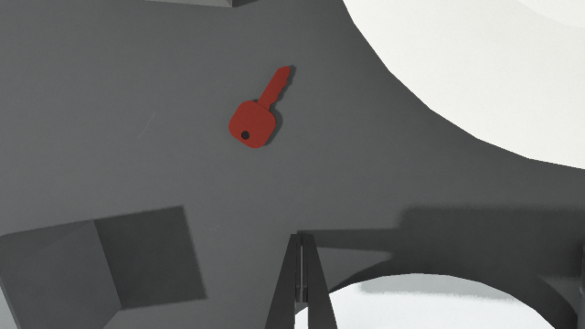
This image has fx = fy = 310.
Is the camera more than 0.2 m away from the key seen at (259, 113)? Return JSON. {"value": false}
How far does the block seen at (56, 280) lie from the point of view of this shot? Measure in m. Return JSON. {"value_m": 0.129}
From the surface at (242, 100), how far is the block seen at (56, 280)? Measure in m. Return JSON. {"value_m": 0.109}
